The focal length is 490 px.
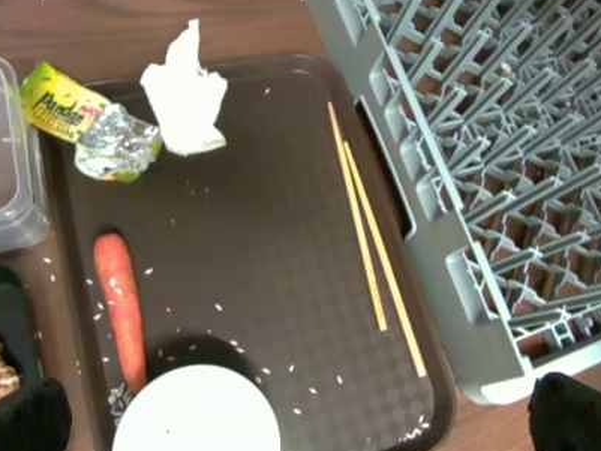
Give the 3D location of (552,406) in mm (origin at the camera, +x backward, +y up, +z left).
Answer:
(-88, -33, -46)

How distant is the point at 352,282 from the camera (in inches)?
18.08

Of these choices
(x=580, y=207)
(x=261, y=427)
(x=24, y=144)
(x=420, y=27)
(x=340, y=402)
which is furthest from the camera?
(x=420, y=27)

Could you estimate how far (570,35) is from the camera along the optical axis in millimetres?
578

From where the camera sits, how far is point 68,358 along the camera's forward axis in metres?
0.395

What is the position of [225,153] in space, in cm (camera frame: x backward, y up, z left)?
(-47.5, 7.0, 7.3)

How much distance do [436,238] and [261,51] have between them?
27.4 centimetres

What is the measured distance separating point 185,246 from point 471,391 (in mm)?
291

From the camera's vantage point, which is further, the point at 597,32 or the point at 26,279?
the point at 597,32

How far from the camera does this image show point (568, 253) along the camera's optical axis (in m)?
0.509

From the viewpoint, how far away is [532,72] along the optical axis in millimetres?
567

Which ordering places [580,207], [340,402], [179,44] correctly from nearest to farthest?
[340,402], [179,44], [580,207]

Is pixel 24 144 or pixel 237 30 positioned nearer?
pixel 24 144

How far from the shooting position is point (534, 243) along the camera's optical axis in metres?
0.501

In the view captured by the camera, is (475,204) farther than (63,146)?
Yes

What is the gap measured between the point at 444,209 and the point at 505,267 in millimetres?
118

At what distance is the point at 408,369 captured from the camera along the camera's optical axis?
1.457 ft

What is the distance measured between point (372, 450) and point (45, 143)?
1.304 feet

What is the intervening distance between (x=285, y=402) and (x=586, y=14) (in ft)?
1.907

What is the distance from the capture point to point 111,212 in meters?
0.437

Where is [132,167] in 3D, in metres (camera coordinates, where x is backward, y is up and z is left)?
(-0.425, 0.051, 0.147)

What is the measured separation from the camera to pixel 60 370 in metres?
0.391

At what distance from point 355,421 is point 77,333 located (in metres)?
0.247
